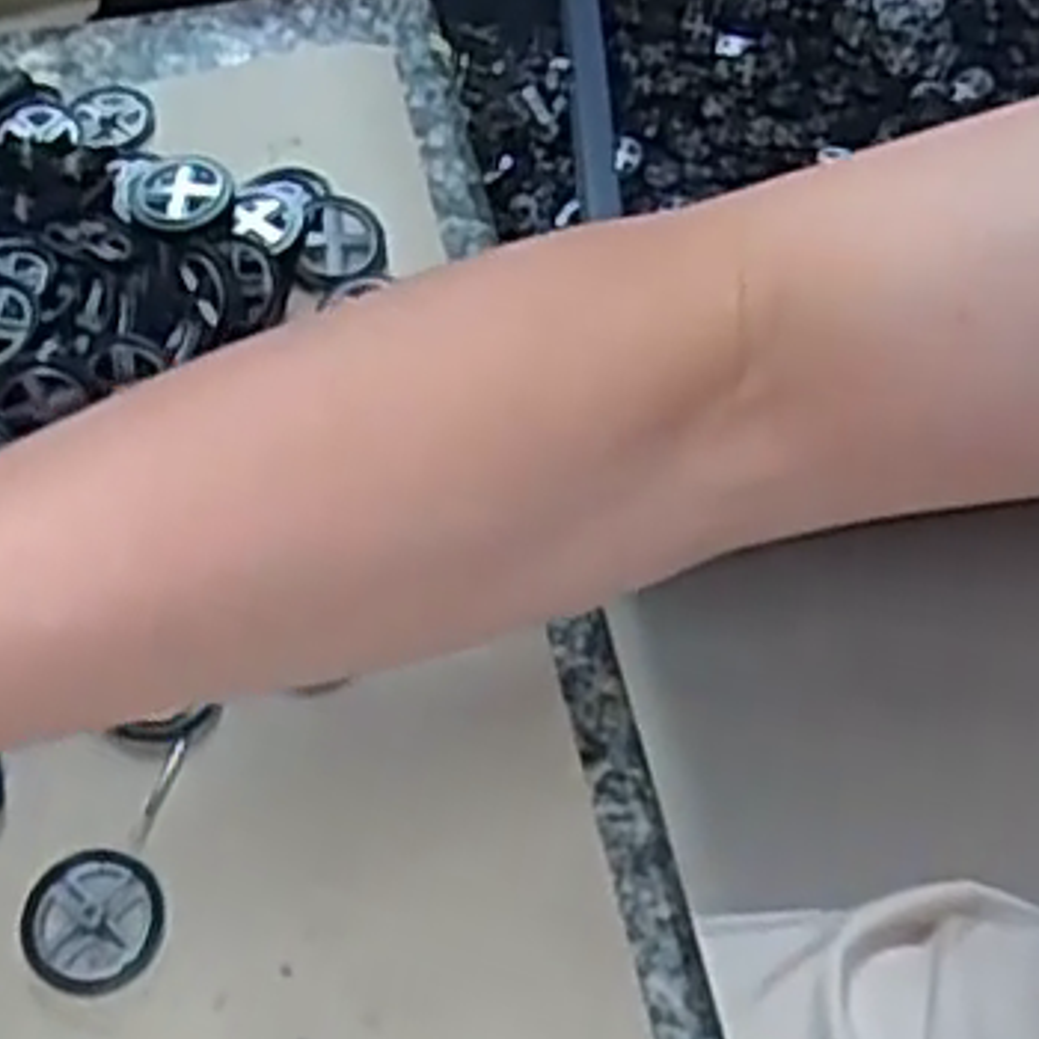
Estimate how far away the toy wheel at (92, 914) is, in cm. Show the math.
Opposite edges: (92, 849), (92, 998)
Actual size: about 2.9 cm
Size in pixels = 998 - 849 = 149 px
Focal length: about 1660 px
Depth = focal length * actual size / size in pixels = 1660 * 2.9 / 149 = 32.3 cm
